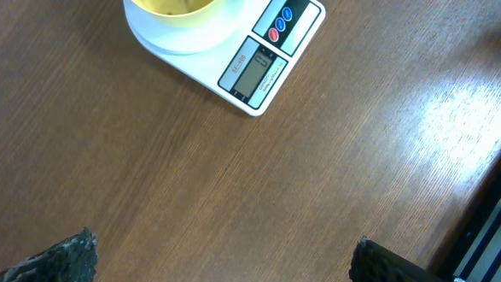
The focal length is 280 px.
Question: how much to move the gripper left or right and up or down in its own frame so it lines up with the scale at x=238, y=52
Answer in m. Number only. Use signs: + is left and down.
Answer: [-0.012, -0.037]

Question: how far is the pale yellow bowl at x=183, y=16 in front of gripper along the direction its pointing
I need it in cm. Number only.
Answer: 21.9

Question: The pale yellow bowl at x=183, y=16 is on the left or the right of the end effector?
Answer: left

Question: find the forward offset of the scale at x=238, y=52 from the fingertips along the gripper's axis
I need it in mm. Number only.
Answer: 263

